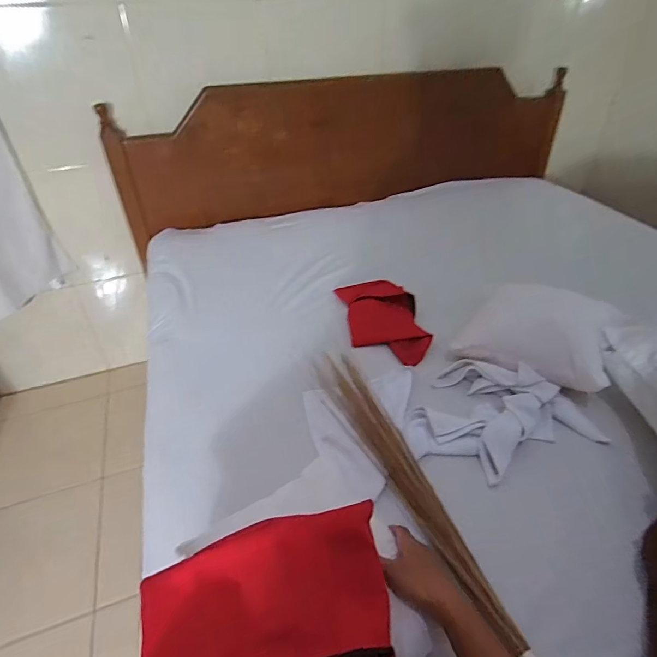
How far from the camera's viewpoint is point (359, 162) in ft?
4.893

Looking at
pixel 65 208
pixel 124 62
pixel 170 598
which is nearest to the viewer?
pixel 170 598

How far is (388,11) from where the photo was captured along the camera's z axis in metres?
1.519

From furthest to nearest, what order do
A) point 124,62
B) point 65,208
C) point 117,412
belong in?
point 117,412 > point 65,208 > point 124,62

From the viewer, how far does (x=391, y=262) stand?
1.183 meters

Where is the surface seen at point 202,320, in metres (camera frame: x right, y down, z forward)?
(-0.306, -0.021, 1.020)

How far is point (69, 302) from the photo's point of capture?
5.138 feet

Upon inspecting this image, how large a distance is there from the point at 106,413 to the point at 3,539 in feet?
1.538

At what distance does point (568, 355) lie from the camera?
2.583 feet

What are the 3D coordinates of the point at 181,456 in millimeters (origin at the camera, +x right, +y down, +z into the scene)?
(-254, 222, 726)

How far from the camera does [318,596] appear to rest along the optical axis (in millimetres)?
435

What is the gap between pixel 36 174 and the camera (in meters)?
1.327

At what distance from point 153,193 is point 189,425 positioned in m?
0.954

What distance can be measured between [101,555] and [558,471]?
3.931 feet

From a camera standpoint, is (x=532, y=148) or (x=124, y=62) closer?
(x=124, y=62)

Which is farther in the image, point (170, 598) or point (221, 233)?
point (221, 233)

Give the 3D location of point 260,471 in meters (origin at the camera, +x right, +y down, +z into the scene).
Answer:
(-0.108, 0.227, 0.664)

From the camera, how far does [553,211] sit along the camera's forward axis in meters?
1.260

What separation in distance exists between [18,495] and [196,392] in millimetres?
983

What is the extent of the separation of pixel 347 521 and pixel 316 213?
1244 millimetres

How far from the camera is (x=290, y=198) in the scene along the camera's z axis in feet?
5.070

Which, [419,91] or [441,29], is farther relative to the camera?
[441,29]

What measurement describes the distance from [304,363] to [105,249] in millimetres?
1052
